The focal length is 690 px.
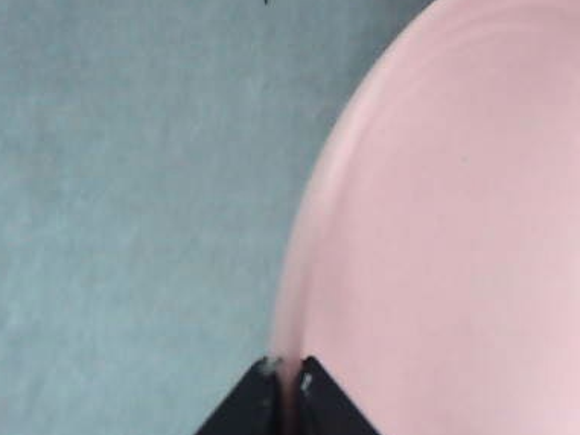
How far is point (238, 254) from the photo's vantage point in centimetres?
40.3

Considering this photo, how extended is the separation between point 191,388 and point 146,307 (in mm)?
54

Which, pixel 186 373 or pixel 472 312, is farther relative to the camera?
pixel 186 373

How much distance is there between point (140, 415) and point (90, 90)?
20.2 centimetres

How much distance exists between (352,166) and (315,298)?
1.19 inches

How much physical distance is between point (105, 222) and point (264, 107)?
0.393 feet

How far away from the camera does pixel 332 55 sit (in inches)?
15.95

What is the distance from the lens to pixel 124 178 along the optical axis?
422 mm

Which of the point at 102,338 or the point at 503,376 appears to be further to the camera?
the point at 102,338

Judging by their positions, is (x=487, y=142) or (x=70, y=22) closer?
(x=487, y=142)

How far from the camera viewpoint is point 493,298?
0.631 ft

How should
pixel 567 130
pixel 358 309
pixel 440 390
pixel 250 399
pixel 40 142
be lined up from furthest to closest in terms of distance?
pixel 40 142 > pixel 567 130 > pixel 440 390 > pixel 358 309 > pixel 250 399

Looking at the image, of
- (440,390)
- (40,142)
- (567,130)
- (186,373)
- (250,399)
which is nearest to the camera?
(250,399)

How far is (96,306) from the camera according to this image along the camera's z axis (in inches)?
16.42

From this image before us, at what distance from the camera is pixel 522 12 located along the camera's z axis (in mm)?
180

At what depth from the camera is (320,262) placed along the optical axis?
141mm

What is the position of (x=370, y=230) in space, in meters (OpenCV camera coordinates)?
(0.019, 0.003, 0.160)

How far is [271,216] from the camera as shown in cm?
40.2

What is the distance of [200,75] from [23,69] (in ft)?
0.390

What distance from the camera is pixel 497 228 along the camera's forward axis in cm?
19.2

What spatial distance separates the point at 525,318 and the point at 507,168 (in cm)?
4.5

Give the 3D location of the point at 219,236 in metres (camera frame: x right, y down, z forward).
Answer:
(-0.041, 0.011, 0.407)

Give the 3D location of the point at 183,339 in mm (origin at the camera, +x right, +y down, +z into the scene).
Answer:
(-62, 72, 404)
